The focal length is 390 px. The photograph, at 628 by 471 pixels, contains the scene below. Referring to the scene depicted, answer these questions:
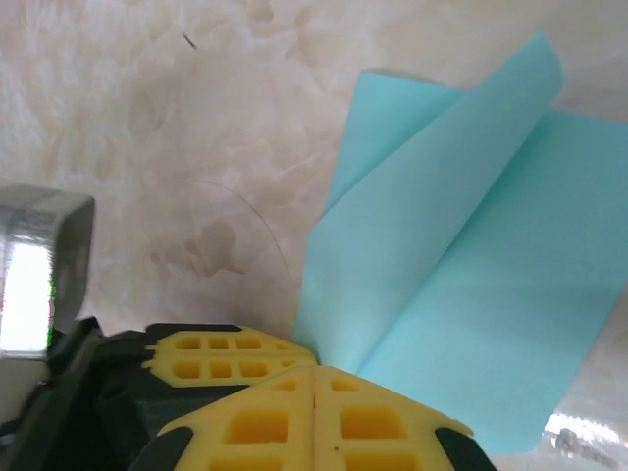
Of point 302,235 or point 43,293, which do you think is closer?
point 43,293

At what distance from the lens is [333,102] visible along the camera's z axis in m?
0.143

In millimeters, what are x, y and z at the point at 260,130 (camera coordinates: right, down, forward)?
(-23, -46, 165)

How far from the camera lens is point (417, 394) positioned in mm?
137

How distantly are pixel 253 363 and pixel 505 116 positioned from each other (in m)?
0.119

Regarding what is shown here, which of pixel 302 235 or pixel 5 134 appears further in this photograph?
pixel 5 134

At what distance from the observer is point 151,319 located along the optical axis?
9.18 inches

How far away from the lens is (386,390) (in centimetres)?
7.7

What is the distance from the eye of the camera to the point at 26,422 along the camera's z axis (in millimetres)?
113

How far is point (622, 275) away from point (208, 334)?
141mm

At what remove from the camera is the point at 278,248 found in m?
0.167

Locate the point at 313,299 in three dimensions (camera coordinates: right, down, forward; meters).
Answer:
(0.000, 0.025, 0.159)

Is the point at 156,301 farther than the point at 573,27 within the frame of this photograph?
Yes

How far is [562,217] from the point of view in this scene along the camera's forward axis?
106 millimetres

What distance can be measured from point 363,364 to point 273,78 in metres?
0.120

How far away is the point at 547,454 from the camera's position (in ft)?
0.377

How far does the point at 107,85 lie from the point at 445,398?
24.5cm
